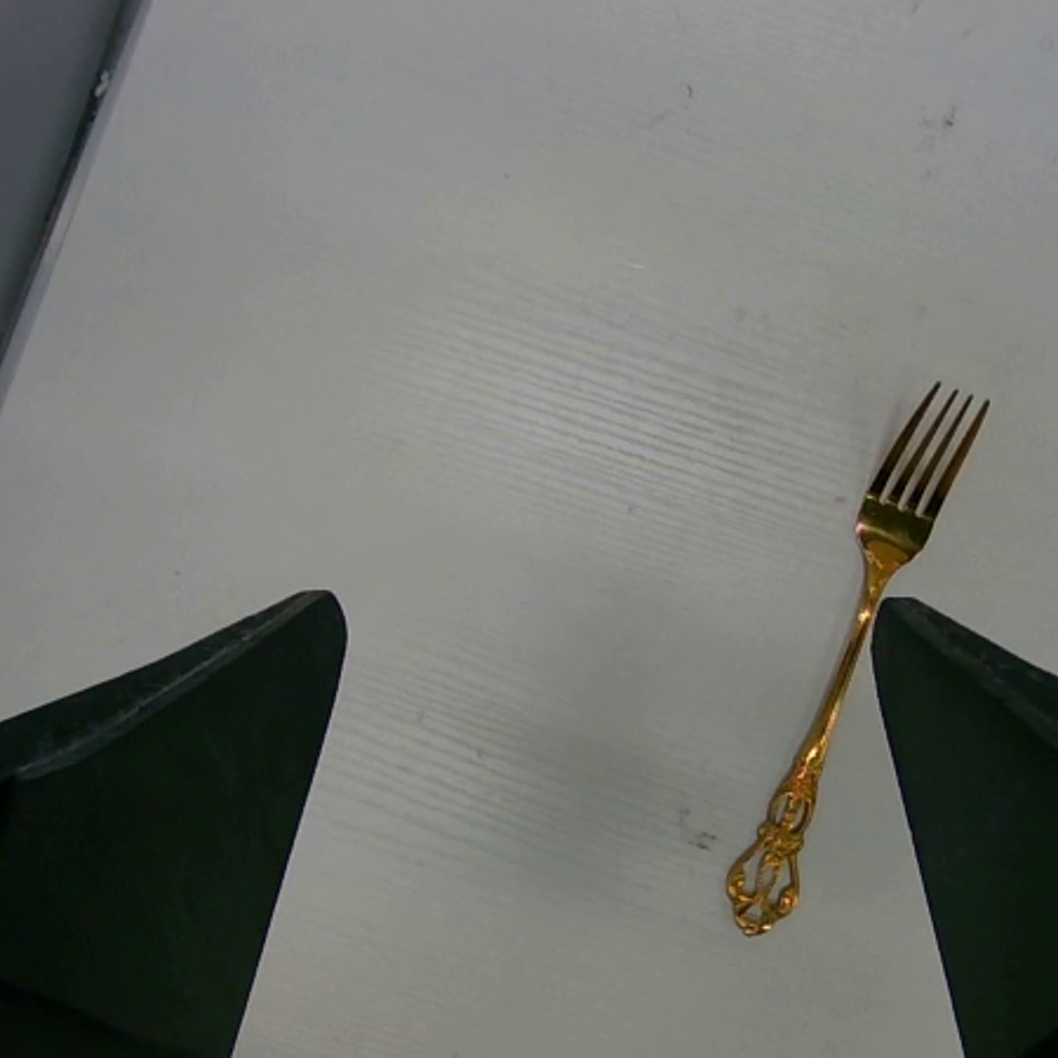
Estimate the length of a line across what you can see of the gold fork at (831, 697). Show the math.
Physical span ≈ 20.3 cm
Opposite edges: (741, 930), (948, 397)
Apparent span = sqrt((948 - 741)^2 + (930 - 397)^2) = 572 px
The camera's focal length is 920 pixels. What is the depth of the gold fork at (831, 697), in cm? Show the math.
Depth = focal length * physical span / apparent span = 920 * 20.3 / 572 = 32.7 cm
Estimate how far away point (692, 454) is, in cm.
32.9
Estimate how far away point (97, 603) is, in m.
0.32
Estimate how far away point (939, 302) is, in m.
0.33
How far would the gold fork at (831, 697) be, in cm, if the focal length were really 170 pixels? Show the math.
Depth = focal length * physical span / apparent span = 170 * 20.3 / 572 = 6.0 cm
